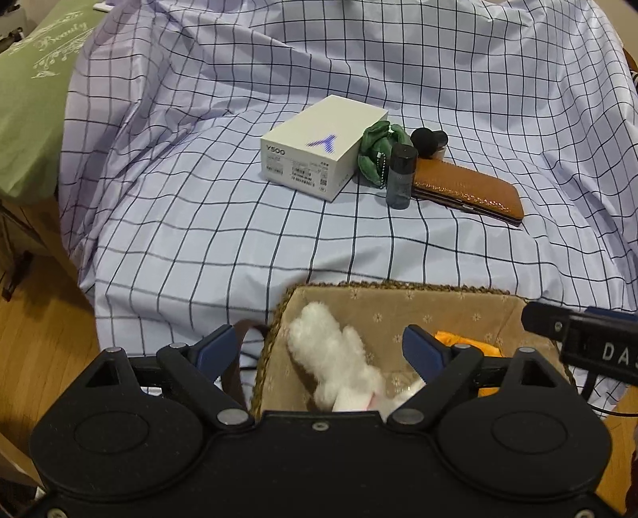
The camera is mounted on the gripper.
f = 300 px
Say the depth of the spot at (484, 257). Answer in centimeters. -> About 27.2 cm.
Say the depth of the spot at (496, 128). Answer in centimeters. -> About 45.4 cm.
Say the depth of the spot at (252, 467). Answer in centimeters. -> About 4.5 cm.
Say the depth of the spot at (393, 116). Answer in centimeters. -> About 47.3 cm.
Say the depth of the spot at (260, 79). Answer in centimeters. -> About 45.5 cm.
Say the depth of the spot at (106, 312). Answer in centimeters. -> About 25.3 cm.
